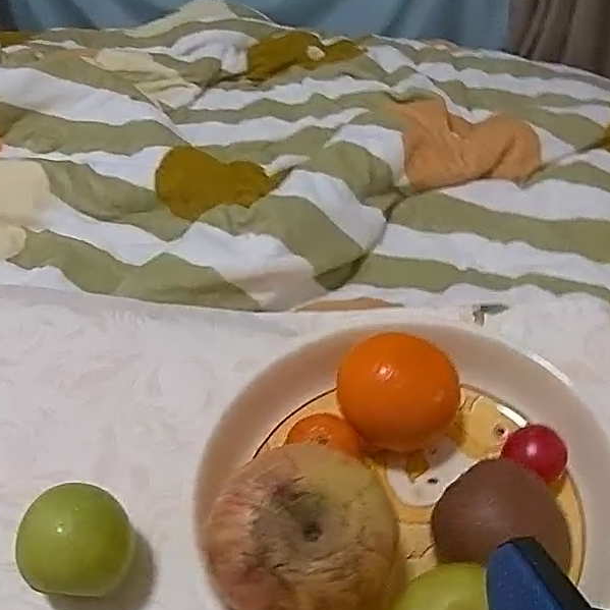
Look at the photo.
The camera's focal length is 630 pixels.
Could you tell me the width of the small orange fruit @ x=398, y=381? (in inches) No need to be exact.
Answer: About 2 inches.
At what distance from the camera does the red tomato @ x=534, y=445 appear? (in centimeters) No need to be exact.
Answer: About 25 centimeters.
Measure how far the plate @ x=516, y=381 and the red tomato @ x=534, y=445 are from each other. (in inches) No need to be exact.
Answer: About 2 inches.
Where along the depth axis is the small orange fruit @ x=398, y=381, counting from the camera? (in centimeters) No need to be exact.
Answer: About 27 centimeters.
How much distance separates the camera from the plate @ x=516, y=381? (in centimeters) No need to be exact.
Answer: About 29 centimeters.
